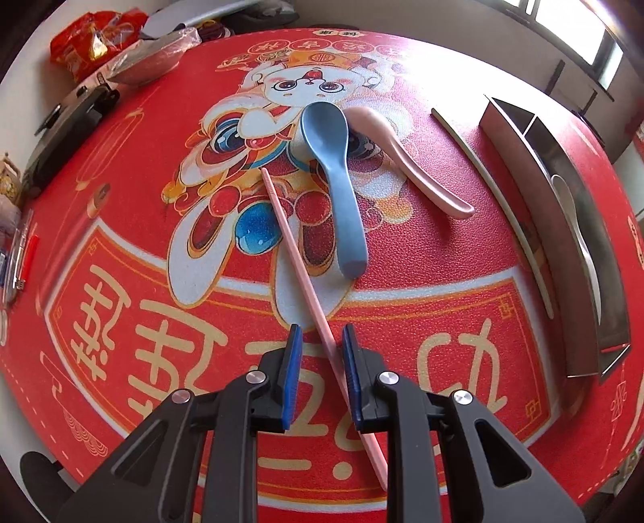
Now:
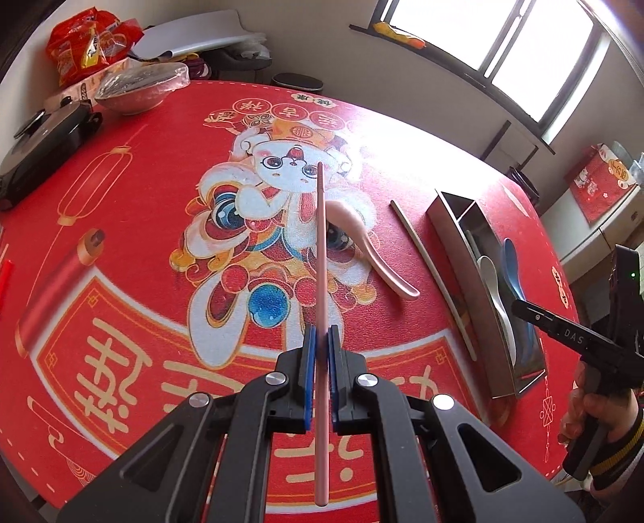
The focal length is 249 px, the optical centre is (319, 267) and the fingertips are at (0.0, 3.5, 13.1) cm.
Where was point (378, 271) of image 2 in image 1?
[416, 181]
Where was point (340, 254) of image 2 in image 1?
[362, 163]
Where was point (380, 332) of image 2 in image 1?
[416, 262]
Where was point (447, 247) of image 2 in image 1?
[508, 161]
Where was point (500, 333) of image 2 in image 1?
[585, 278]
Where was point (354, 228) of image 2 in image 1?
[382, 133]
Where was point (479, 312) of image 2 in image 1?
[555, 248]
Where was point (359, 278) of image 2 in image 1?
[387, 190]
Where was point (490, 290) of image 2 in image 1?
[570, 219]
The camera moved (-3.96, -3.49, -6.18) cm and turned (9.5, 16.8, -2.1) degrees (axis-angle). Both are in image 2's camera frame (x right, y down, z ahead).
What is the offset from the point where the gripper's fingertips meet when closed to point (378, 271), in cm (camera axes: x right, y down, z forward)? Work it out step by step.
Match in image 1: (416, 181)
Lens distortion: too large to triangulate
Depth ≈ 24.5 cm
Right of the camera = (x - centre x) * depth / focal length = (378 - 319) * 24.5 / 249 = 5.8 cm
Down from the camera = (y - centre y) * depth / focal length = (271 - 267) * 24.5 / 249 = 0.4 cm
Offset = (right, down, depth) - fingertips = (5.8, 0.4, 24.5) - (0.0, 3.5, 13.1) = (5.8, -3.1, 11.4) cm
Between the fingers? no
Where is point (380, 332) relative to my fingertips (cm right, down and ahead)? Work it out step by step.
Match in image 1: (416, 262)
Lens distortion: small
Without the rotation = (416, 262) rotated by (-9.5, -16.8, 2.1) degrees = (338, 305)
Disparity in x = 338 - 380 = -42 px
Pixels from centre = 338 - 319 = 19 px
Depth = (focal length * move right - pixels from centre * move ahead) / disparity = (249 * (-3.96) - 19 * (-6.18)) / (-42) = (-986.04 - (-117.42)) / (-42) = -868.62 / (-42) = 20.7 cm
Right of the camera ≈ 5.3 cm
Down from the camera ≈ 5.6 cm
Offset = (right, down, depth) - fingertips = (5.3, 5.6, 20.7) - (0.0, 3.5, 13.1) = (5.3, 2.1, 7.6) cm
Between the fingers? no
